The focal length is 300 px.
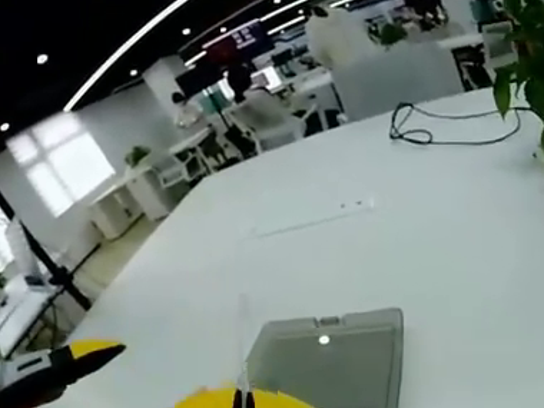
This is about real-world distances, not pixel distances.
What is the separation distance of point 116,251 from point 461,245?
423.9 cm

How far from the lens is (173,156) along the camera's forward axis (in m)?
3.490

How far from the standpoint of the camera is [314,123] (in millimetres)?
2261

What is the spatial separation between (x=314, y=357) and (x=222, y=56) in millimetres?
2775

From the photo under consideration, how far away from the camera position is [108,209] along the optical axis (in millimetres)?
4222

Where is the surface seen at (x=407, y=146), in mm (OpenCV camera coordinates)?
(326, -147, 677)

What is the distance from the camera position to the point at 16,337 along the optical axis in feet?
1.792

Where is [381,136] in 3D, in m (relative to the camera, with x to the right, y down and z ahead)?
(0.307, -0.197, 0.806)

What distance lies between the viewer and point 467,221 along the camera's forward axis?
374mm

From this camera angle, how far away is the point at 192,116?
413.5 cm

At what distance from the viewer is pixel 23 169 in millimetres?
3625

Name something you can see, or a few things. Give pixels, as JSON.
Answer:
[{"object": "divider", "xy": [244, 335]}]

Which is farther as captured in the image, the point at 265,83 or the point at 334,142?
the point at 265,83

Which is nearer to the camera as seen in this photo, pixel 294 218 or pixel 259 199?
pixel 294 218

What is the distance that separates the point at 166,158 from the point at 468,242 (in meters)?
3.578

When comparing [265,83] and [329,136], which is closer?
[329,136]

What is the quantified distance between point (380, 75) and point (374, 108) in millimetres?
131

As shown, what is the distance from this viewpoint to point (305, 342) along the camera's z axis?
0.301 m
